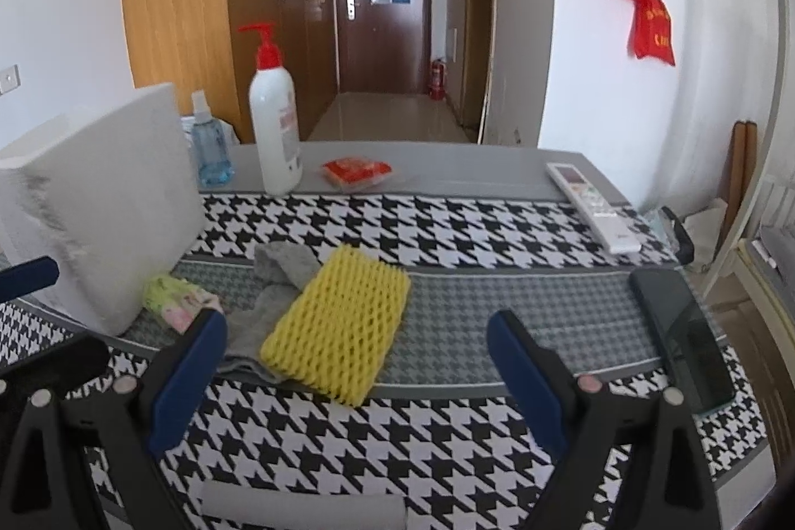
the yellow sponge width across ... 6.9 cm
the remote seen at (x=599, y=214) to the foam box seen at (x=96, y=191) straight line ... 47.4 cm
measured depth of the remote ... 31.3 cm
